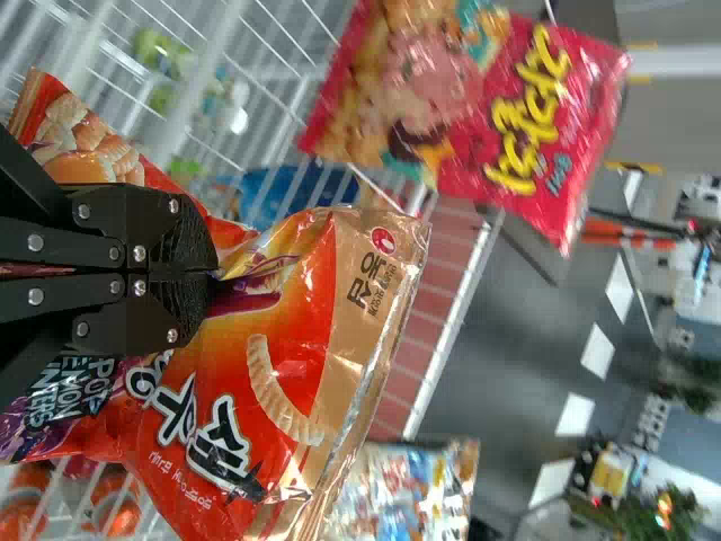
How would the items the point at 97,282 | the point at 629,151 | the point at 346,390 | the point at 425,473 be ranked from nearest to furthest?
the point at 97,282, the point at 346,390, the point at 425,473, the point at 629,151

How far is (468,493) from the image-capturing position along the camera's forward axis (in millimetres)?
334

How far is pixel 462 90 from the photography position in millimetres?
330

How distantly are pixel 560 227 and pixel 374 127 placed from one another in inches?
6.51

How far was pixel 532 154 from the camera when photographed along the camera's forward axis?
13.19 inches

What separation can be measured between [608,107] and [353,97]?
0.693 feet

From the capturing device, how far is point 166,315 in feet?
0.47

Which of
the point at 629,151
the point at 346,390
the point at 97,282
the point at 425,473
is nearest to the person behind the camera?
the point at 97,282

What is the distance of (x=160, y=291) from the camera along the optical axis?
0.14 metres

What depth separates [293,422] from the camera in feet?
0.49

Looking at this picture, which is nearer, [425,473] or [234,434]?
[234,434]

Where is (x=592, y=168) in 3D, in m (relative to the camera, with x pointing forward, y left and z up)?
(0.362, -0.186, 0.082)

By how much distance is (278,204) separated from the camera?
0.45 metres

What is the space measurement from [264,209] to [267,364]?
0.32m

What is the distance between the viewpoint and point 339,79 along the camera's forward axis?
340 mm

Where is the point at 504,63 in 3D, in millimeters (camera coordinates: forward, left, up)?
(332, -104, 154)

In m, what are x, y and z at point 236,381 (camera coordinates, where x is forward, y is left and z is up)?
(0.152, 0.044, -0.039)

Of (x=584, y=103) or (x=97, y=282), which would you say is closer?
(x=97, y=282)

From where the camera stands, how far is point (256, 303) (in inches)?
6.25

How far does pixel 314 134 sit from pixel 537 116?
0.558 ft

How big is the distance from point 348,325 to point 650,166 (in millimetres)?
2330

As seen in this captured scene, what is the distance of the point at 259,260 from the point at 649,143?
2.20 meters

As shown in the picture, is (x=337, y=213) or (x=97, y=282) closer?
(x=97, y=282)
